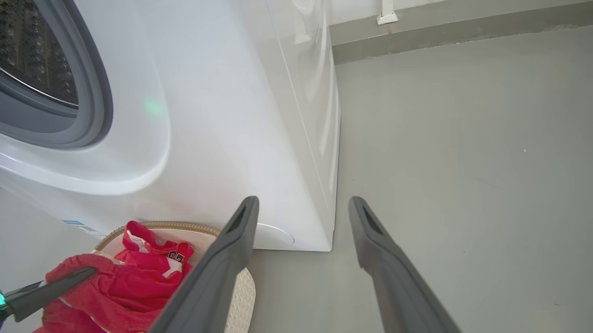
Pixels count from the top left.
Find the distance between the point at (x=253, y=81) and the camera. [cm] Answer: about 17.1 cm
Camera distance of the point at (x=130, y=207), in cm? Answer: about 37.8 cm
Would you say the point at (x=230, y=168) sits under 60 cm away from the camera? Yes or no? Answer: yes
